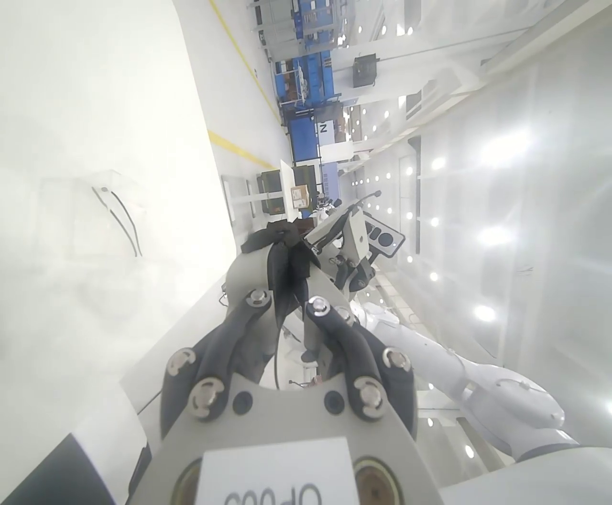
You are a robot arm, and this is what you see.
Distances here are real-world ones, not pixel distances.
- How far off is the point at (453, 104) from the point at (333, 92)?
- 2.57m.
- the point at (333, 92) or the point at (80, 496) nearer to camera
- The point at (80, 496).
- distance from camera to the point at (256, 167)?
- 3.13m.
- Estimate depth: the point at (98, 343).
- 0.23m.
- I need to know: is the point at (453, 104) over 3m from the camera? True or false?
- True.
- From where this photo was taken, how far away is the point at (463, 88)?
- 4.10m.
- What's the distance to the point at (460, 179) from the camera position?
- 4.42m.
- How far would I have to move to get from the point at (460, 179) to the point at (463, 88) in a straight line?
- 1.69m.
